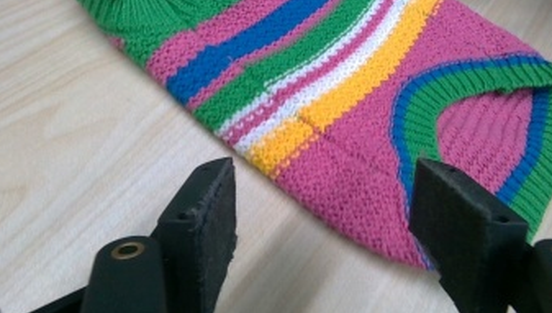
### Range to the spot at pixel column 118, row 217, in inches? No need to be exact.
5 inches.

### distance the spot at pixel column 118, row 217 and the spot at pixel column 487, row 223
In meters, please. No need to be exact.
0.12 meters.

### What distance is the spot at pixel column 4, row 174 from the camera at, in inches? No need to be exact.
5 inches.

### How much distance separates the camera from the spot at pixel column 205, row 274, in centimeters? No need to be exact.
7 centimeters.

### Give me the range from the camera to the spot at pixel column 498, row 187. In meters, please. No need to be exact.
0.16 meters.

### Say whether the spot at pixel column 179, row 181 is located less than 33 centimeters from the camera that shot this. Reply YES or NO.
YES.

